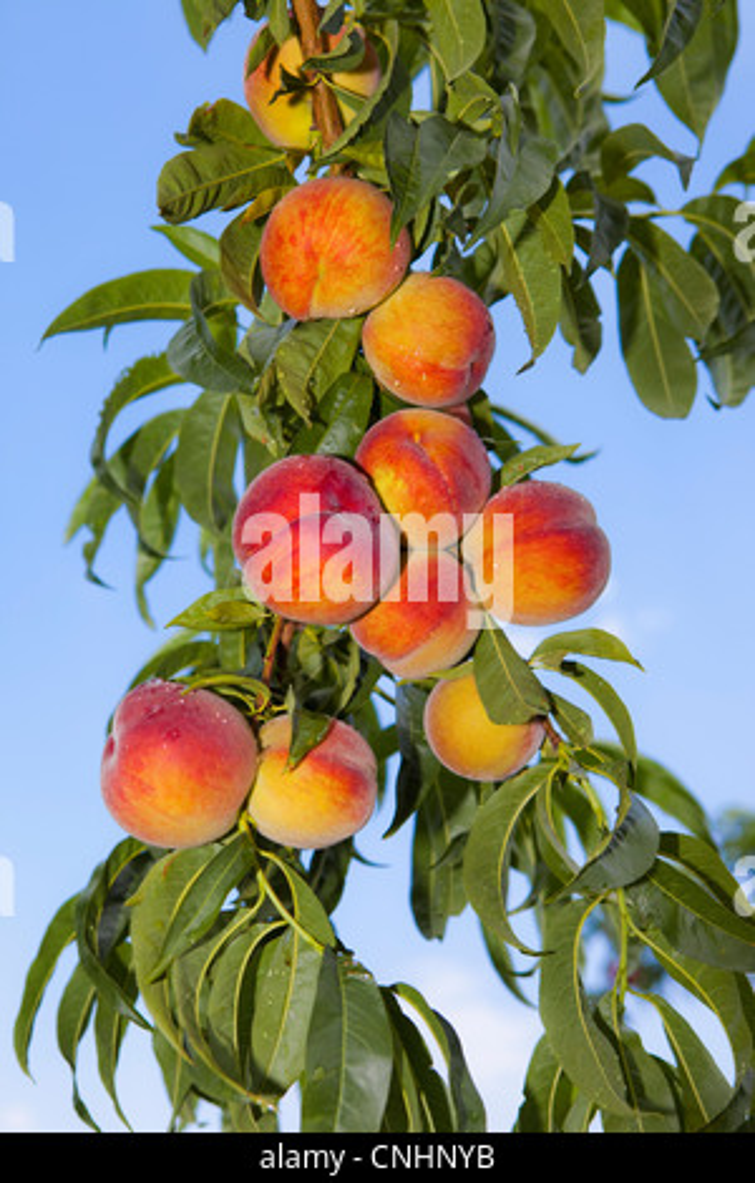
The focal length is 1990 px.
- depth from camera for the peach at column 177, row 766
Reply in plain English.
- About 86.2 cm.
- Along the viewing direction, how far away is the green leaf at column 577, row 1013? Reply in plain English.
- 89.2 cm.
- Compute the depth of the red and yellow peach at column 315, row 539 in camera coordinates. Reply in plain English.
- Close to 83.4 cm.
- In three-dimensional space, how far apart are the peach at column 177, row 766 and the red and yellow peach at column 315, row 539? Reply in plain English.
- Best guess: 11.8 cm.
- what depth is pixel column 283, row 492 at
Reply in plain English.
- About 84.9 cm from the camera.
